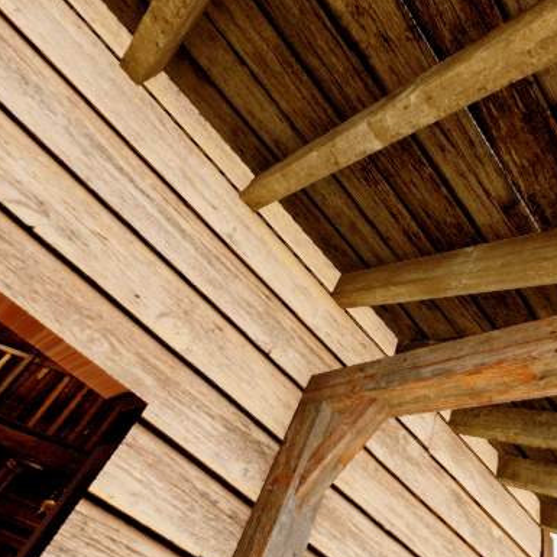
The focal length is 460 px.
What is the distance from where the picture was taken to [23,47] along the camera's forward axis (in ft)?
5.93

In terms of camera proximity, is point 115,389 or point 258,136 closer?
point 115,389

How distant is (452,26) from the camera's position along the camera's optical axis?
4.22ft

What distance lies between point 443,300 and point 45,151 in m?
1.76

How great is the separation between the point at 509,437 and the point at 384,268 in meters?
1.27

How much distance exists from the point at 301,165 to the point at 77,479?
4.42ft

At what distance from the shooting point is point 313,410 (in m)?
1.96

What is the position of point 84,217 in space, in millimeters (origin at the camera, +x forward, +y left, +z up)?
(1740, 660, 210)

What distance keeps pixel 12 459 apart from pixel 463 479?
6.10 m

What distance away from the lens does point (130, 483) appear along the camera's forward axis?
154 centimetres

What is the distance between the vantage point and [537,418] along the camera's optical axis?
2.39m

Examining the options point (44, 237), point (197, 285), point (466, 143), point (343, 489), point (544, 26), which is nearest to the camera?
point (544, 26)

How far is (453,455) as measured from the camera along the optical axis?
2.76 metres

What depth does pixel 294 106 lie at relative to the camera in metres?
1.87

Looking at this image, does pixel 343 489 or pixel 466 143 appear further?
pixel 343 489

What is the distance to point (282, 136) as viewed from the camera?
2040 mm

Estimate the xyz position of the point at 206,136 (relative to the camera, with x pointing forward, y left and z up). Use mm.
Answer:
(2241, 316, 655)

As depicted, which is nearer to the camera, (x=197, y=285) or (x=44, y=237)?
(x=44, y=237)

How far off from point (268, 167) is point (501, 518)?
8.93 feet

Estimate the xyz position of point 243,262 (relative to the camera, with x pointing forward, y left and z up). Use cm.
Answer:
(214, 14, 7)

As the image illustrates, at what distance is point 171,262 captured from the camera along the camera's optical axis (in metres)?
1.90

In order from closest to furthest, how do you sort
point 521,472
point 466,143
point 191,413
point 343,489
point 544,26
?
point 544,26 < point 466,143 < point 191,413 < point 343,489 < point 521,472

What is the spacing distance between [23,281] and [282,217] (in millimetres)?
1222
